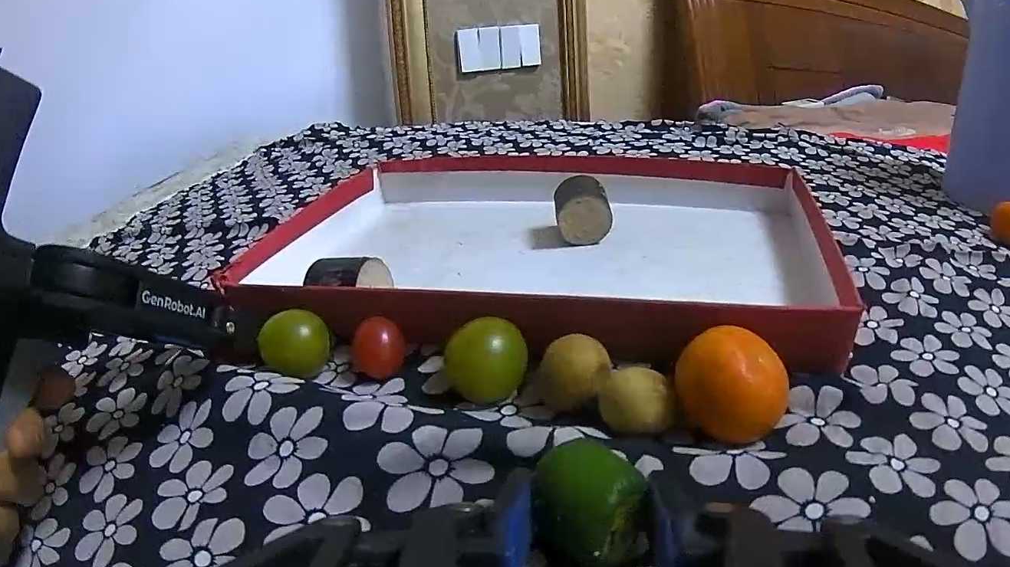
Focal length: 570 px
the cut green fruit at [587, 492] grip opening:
2.9 cm.
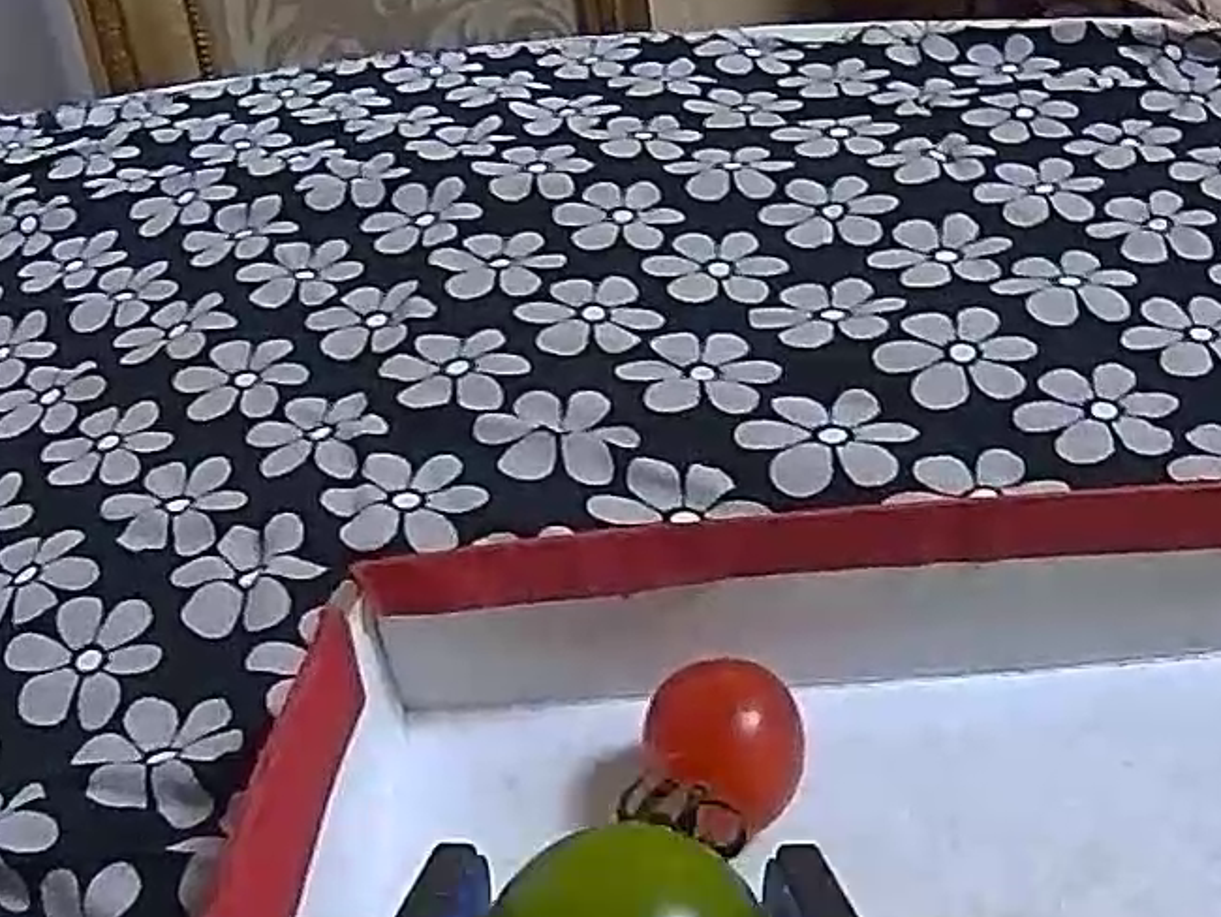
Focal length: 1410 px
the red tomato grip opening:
2.6 cm.
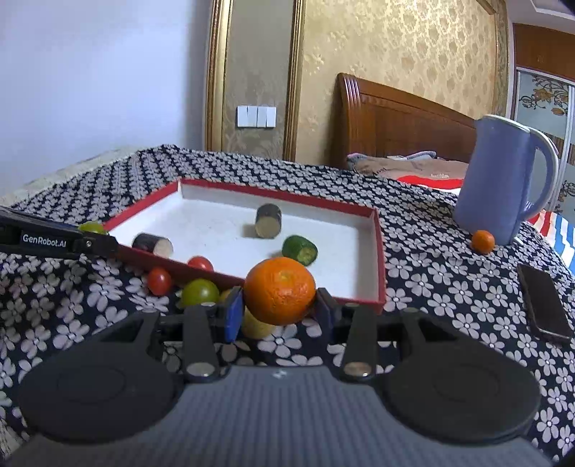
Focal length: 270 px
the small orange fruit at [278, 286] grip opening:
3.8 cm.
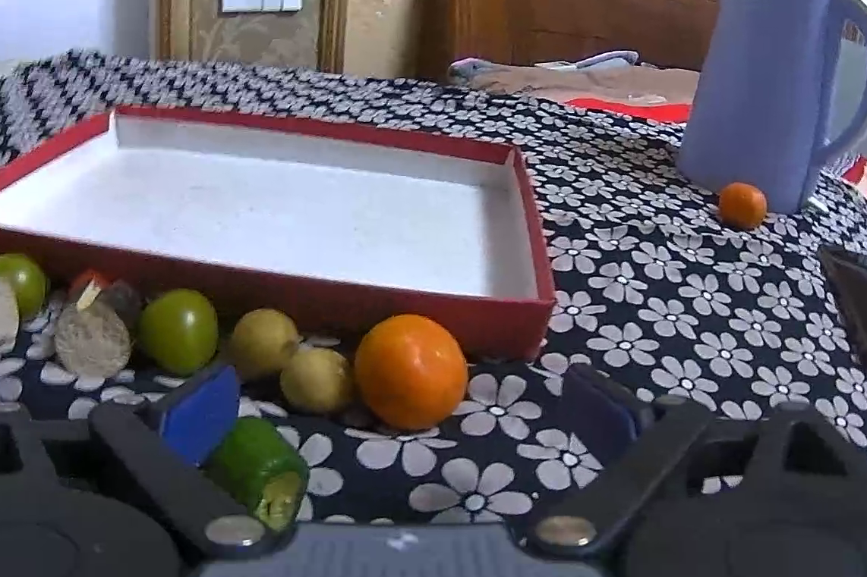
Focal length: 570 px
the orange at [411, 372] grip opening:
4.2 cm.
